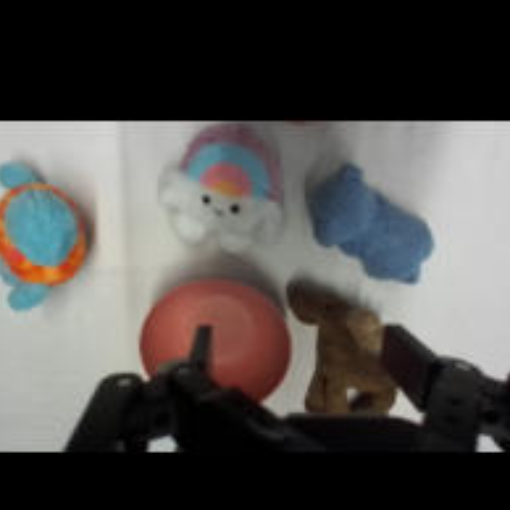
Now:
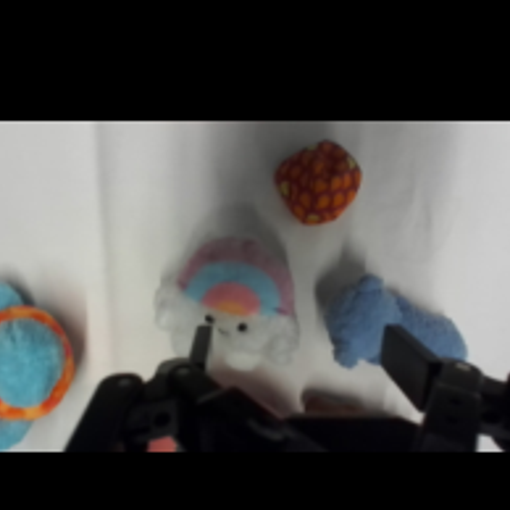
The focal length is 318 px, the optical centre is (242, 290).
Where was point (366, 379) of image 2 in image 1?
[345, 275]
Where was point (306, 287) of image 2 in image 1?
[295, 185]
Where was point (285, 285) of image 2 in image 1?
[274, 171]
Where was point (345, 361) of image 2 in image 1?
[323, 239]
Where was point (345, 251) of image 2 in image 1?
[332, 148]
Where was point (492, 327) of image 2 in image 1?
[461, 232]
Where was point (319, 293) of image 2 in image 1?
[307, 191]
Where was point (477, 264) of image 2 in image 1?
[453, 170]
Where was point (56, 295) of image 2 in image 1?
[69, 182]
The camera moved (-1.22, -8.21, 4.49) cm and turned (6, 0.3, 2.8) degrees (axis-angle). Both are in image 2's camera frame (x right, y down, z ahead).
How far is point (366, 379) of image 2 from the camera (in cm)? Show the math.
Match in image 1: (345, 275)
Lens distortion: small
Without the rotation = (345, 275) rotated by (-6, -0.3, -2.8) degrees = (343, 303)
Disparity in y = 303 − 379 = -76 px
Pixels from centre = 303 − 290 = 13 px
Depth = (focal length × move down − pixels from centre × move ahead) / disparity = (318 × (-8.21) − 13 × 4.49) / (-76) = (-2610.78 − 58.37) / (-76) = -2669.15 / (-76) = 35.1 cm
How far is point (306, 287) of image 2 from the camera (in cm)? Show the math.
Match in image 1: (295, 185)
Lens distortion: small
Without the rotation = (295, 185) rotated by (-6, -0.3, -2.8) degrees = (288, 219)
Disparity in y = 219 − 287 = -68 px
Pixels from centre = 219 − 290 = -71 px
Depth = (focal length × move down − pixels from centre × move ahead) / disparity = (318 × (-8.21) − (-71) × 4.49) / (-68) = (-2610.78 − (-318.79)) / (-68) = -2291.99 / (-68) = 33.7 cm
